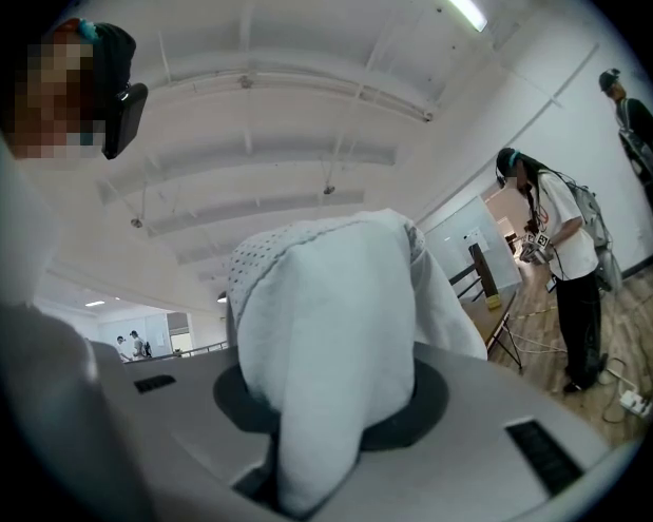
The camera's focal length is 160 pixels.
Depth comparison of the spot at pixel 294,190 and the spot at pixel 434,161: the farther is the spot at pixel 294,190.
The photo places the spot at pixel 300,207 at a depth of 12.2 ft.
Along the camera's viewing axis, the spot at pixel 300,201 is 12.2 ft out.
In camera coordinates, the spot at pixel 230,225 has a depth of 11.9 ft.
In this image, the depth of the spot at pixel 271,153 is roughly 7.2 ft.
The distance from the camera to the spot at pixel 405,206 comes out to 10.5 ft.
